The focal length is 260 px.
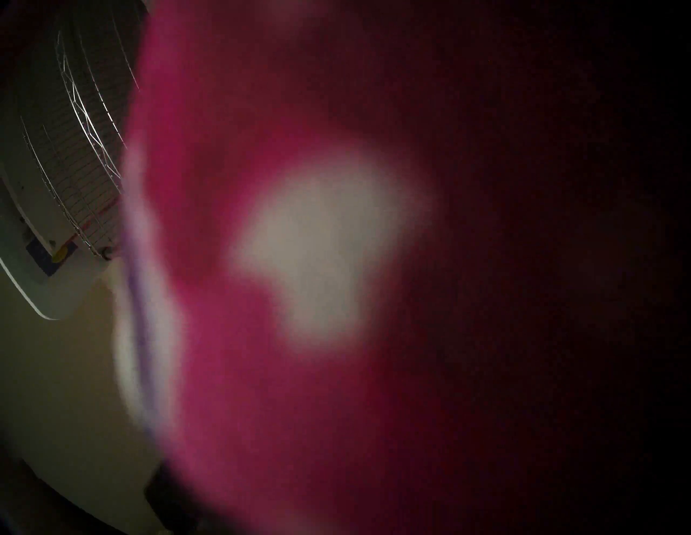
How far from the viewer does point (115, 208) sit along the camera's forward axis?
0.587 meters

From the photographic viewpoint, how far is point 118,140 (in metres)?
0.388
